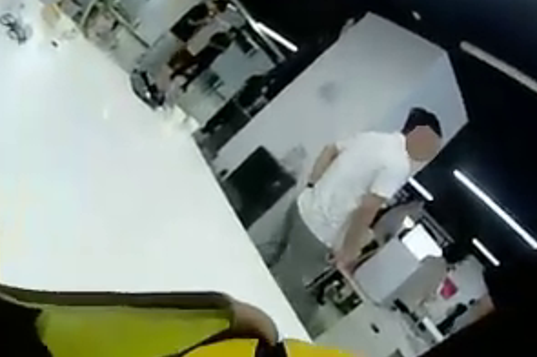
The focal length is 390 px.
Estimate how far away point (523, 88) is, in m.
2.425
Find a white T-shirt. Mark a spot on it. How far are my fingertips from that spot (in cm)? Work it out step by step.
Where the fingertips would meet: at (305, 329), depth ≈ 12.8 cm
White T-shirt: at (372, 163), depth ≈ 202.8 cm
Ahead = object depth - fingertip depth = 202.8 - 12.8 = 190.0 cm
Right of the fingertips ≈ 51.8 cm
Down from the fingertips ≈ -10.5 cm
Straight-line distance = sqrt(ahead^2 + right^2 + down^2) = sqrt(190.0^2 + 51.8^2 + (-10.5)^2) = 197.2 cm
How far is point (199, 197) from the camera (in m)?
1.244
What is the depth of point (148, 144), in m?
1.210
